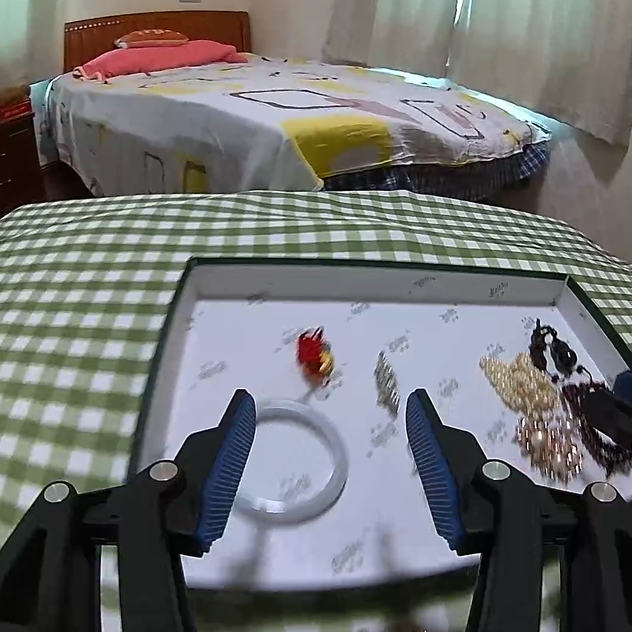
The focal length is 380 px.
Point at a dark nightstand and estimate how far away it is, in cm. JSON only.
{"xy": [17, 183], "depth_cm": 136.2}
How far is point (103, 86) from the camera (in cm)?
106.0
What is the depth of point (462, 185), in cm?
93.0
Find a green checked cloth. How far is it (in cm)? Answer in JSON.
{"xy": [34, 370], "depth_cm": 19.8}
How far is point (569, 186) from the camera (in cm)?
140.0
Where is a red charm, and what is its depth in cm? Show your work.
Pixel: (316, 359)
Endpoints: (306, 332), (323, 384)
Apparent size = √((323 − 306)² + (384 − 332)²) = 55 px
Real size ≈ 3.5 cm
Depth = focal length × real size ÷ apparent size = 380 × 3.5 ÷ 55 = 24.2 cm
